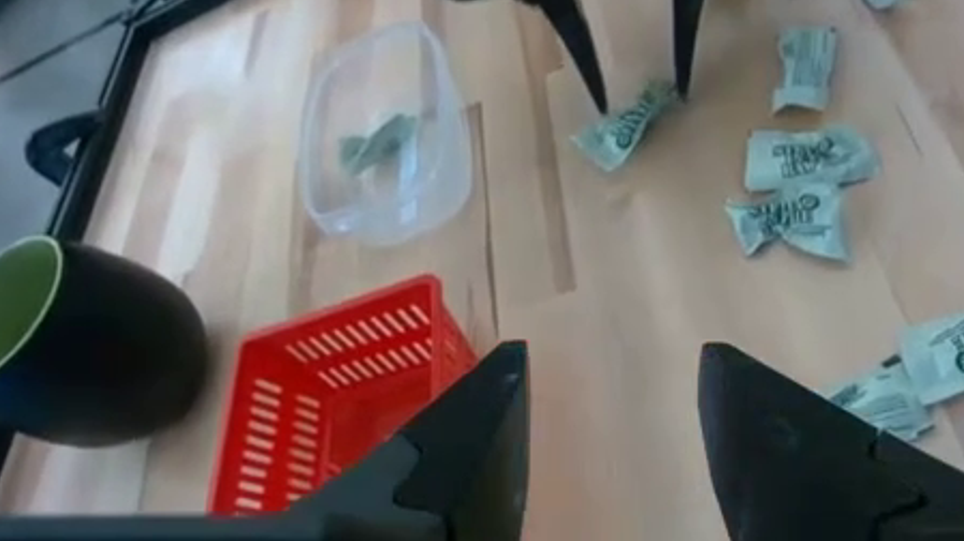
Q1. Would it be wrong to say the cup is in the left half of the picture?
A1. No

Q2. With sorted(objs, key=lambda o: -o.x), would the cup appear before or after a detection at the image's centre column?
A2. After

